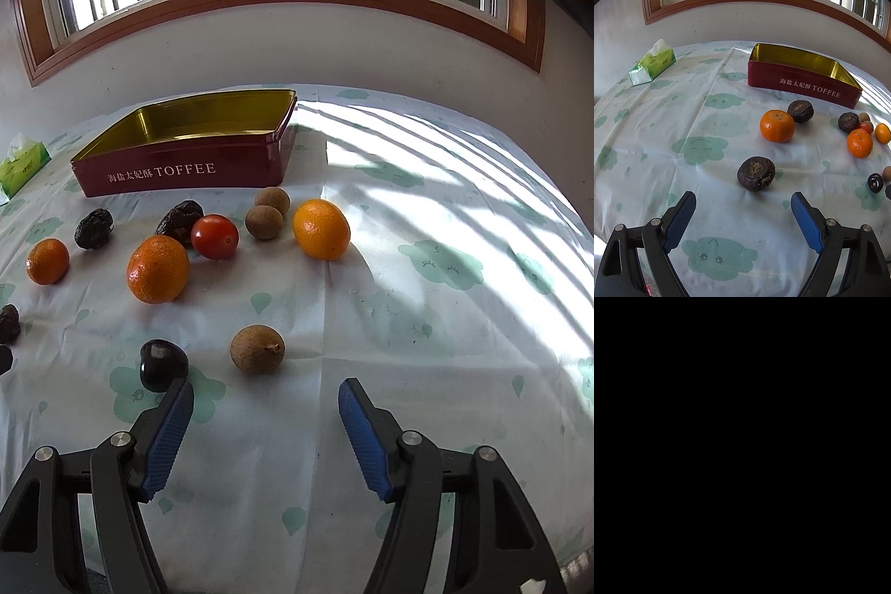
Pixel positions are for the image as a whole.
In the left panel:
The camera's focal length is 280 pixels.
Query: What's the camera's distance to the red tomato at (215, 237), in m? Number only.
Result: 0.167
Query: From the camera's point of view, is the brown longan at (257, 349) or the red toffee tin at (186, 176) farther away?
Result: red toffee tin
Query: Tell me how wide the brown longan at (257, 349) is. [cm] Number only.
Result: 2.6
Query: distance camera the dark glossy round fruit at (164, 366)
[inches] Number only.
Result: 5.0
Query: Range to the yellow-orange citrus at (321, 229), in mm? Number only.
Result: 158
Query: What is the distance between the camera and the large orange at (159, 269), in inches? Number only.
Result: 5.7
